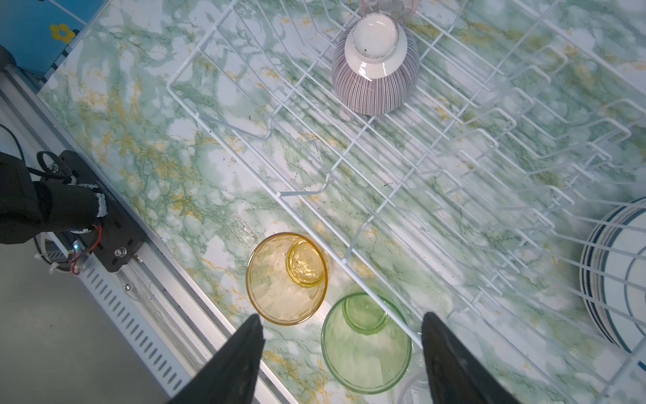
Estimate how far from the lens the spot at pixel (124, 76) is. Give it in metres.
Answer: 0.371 metres from the camera.
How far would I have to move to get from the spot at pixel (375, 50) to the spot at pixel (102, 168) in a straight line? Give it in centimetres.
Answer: About 44.9 centimetres, straight-line.
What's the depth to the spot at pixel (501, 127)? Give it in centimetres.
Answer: Looks like 29.7 centimetres.
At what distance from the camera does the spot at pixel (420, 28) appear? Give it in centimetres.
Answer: The camera is 32.1 centimetres from the spot at pixel (420, 28).
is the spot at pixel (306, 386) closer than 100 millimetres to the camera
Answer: no
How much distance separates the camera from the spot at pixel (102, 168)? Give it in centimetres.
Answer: That's 36.1 centimetres.
